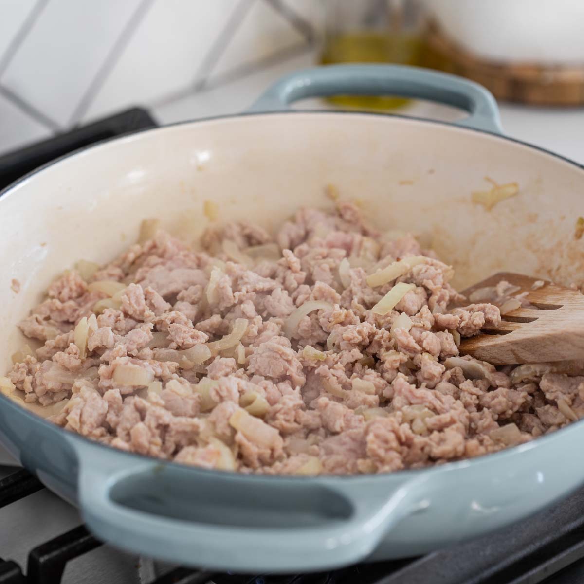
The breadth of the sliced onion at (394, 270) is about 0.7 centimetres.
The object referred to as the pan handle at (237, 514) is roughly 11.7 centimetres long.
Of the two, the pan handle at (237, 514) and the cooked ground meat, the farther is the cooked ground meat.
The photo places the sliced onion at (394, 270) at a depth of 55.3 centimetres.
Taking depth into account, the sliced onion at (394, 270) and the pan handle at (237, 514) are 18.7 centimetres apart.
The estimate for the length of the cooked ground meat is 25.4 centimetres.
